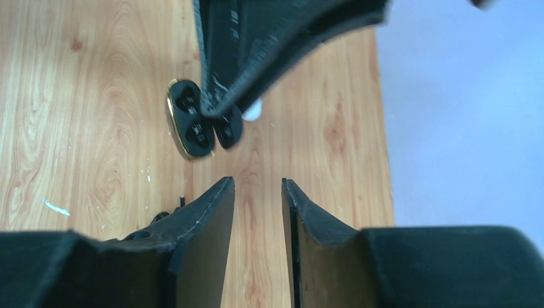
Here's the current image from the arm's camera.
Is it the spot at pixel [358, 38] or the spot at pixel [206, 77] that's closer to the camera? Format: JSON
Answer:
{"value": "spot at pixel [206, 77]"}
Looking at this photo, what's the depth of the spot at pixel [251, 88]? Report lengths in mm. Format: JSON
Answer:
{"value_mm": 178}
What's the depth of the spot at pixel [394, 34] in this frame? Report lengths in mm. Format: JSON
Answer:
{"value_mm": 623}
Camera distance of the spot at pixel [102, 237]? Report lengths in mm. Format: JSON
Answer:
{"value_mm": 339}
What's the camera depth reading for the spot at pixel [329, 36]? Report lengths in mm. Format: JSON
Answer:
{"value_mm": 169}
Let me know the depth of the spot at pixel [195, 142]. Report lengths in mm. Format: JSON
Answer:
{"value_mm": 171}
